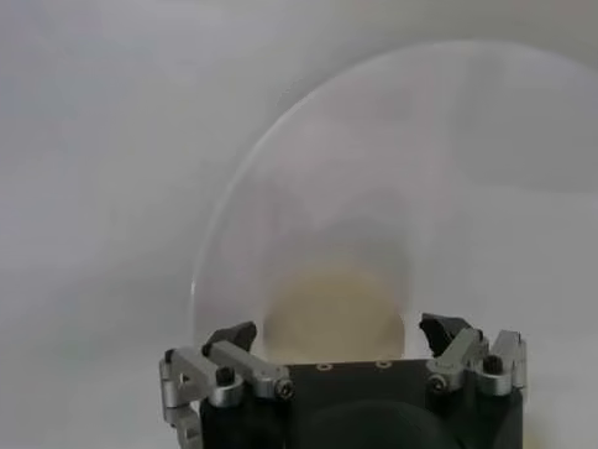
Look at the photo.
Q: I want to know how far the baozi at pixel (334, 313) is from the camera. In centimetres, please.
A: I'd estimate 23.5 cm.
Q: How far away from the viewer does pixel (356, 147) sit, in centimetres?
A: 22.8 cm or so.
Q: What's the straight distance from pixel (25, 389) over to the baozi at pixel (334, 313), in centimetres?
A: It comes to 18.0 cm.
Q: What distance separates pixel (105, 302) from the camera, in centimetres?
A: 23.4 cm, roughly.
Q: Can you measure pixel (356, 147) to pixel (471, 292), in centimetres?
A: 11.2 cm or so.
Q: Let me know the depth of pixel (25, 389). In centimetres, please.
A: 23.3 cm.
